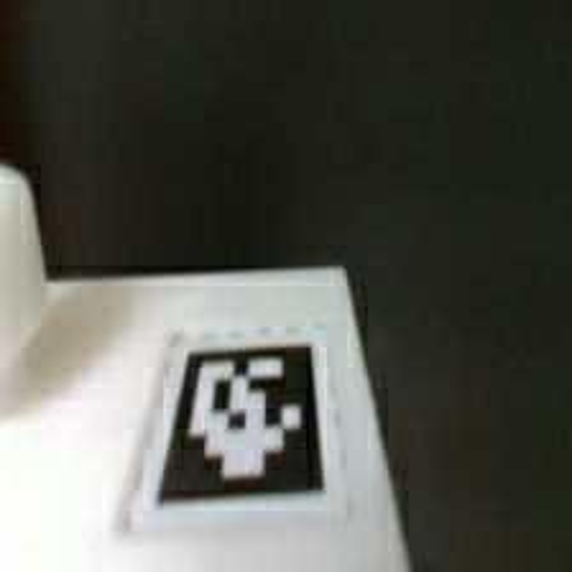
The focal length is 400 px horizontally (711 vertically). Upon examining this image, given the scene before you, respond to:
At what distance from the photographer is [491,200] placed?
0.140m

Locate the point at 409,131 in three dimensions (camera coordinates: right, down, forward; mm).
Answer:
(40, -28, 134)

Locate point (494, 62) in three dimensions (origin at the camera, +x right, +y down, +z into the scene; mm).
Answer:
(65, -39, 130)

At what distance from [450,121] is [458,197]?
0.052 ft

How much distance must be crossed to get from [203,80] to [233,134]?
1.3 centimetres

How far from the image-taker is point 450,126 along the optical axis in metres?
0.134

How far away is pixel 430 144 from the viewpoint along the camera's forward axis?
13.5 centimetres

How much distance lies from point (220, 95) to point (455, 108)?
7.6 cm

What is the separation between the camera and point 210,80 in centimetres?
12.7

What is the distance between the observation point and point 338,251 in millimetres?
141

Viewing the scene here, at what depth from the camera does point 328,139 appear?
0.133 m

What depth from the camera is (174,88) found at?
5.01 inches

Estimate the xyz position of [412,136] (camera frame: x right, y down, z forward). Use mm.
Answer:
(41, -27, 134)

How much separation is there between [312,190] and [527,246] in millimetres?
78

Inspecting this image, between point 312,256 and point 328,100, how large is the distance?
0.030 metres

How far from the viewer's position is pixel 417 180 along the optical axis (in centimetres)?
13.8

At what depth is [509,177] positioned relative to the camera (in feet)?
0.456

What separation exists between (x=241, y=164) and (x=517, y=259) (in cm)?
10.0
